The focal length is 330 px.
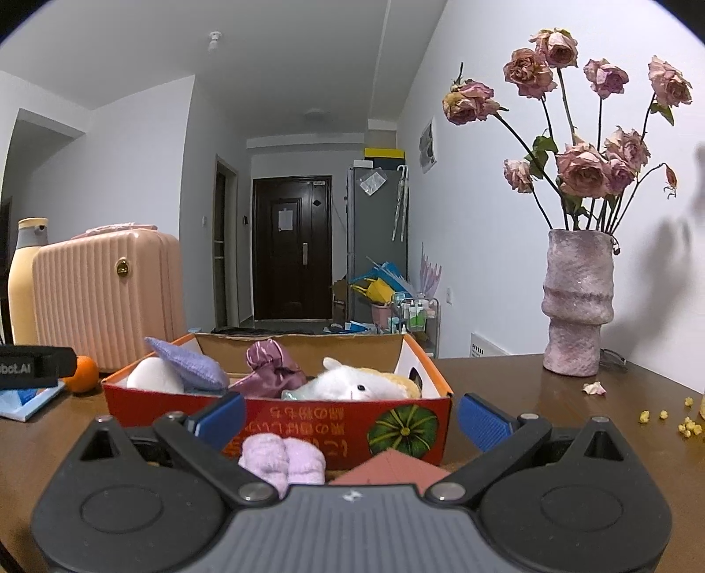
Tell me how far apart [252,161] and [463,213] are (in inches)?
154.02

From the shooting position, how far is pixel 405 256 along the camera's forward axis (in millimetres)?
3013

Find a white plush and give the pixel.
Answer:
(353, 384)

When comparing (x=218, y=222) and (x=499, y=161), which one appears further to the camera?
(x=218, y=222)

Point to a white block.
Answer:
(154,375)

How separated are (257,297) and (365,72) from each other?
3.44m

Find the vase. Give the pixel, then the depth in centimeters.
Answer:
(577, 304), 42.8 centimeters

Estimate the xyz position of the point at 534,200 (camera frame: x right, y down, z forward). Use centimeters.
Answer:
(59.0, -38.3, 90.3)

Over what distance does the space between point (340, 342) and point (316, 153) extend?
182.70 inches

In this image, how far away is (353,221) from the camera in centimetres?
292.5

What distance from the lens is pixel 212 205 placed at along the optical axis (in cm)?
311.3

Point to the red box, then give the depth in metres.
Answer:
[282,417], 0.249 metres

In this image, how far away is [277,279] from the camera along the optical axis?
4.74 m

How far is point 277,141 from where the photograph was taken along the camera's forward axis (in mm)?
4066

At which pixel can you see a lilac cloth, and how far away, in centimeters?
(185, 362), 29.5 centimeters

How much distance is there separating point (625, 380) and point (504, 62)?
1.20 metres

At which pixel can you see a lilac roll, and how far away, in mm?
(284, 456), 200 mm

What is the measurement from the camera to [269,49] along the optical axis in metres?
1.96

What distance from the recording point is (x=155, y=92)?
6.979ft

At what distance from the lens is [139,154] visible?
223.7 centimetres

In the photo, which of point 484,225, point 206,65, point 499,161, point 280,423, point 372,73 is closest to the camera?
point 280,423

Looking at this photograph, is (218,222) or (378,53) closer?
(378,53)

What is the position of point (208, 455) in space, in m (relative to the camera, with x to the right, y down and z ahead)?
(-0.034, 0.032, 0.067)
